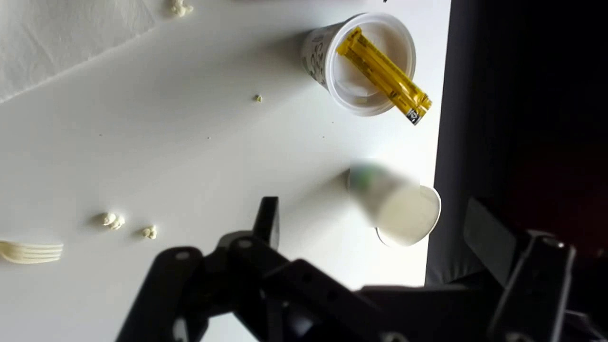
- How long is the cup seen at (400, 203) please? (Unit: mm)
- 121 millimeters.
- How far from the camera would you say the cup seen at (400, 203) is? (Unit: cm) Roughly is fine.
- 41 centimeters.
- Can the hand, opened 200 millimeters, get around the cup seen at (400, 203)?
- Yes.
